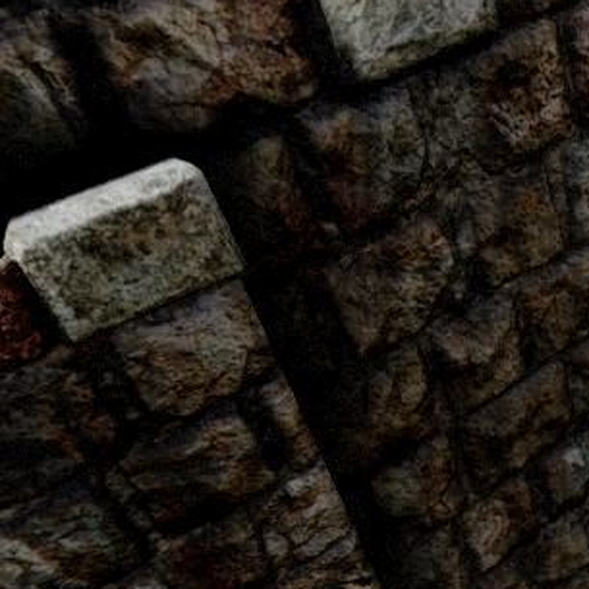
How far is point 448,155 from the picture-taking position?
2252mm

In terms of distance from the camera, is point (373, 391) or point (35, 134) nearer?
point (35, 134)

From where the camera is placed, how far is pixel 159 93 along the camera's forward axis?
6.23 ft

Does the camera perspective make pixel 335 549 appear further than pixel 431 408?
No

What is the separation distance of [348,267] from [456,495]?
1244 millimetres

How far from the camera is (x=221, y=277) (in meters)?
1.66

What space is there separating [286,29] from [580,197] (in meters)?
1.40

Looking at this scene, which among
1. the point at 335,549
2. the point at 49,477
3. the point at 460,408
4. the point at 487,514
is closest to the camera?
the point at 49,477

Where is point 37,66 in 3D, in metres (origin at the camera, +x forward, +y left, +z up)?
(1.79, 0.64, 0.58)

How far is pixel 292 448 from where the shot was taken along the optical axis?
6.15 feet

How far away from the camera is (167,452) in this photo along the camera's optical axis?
1.74m

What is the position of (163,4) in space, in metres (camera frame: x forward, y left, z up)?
(1.85, 0.34, 0.79)

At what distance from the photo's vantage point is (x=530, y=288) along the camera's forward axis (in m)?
2.54

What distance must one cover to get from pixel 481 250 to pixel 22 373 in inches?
65.1

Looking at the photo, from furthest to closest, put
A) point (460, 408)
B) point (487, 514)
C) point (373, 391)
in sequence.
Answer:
point (487, 514) → point (460, 408) → point (373, 391)

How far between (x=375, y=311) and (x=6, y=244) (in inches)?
48.9

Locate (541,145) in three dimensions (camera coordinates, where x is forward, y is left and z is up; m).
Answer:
(2.38, -1.00, 0.59)

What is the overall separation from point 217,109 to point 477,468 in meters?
1.87

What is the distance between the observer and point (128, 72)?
186cm

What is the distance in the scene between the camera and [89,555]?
174cm

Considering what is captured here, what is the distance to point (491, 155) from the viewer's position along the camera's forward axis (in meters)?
2.31

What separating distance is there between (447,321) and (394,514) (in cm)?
88

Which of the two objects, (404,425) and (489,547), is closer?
(404,425)
